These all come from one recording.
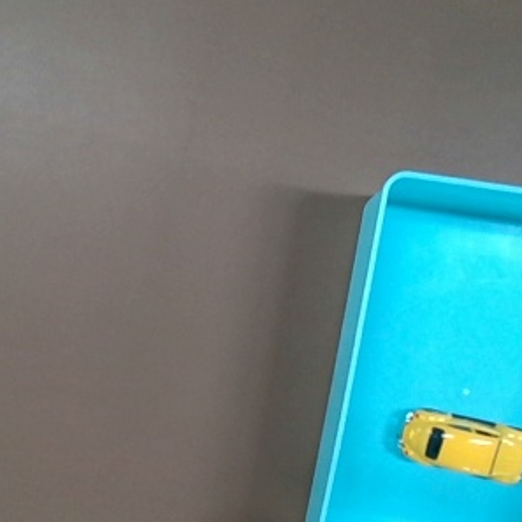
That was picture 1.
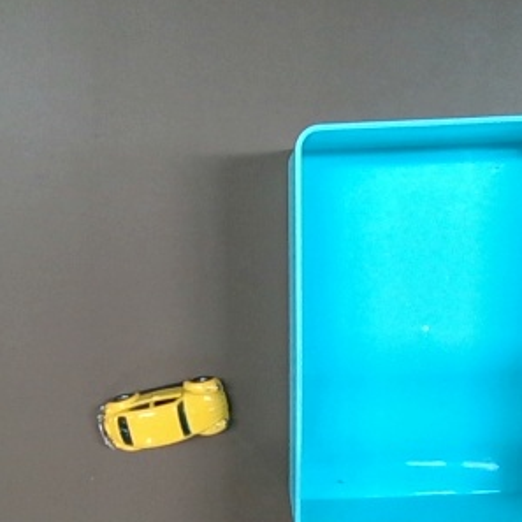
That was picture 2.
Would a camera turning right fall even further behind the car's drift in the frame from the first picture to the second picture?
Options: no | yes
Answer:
yes
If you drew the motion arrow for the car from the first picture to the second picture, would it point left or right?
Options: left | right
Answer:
left
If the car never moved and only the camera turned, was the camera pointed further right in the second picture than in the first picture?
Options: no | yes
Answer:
yes
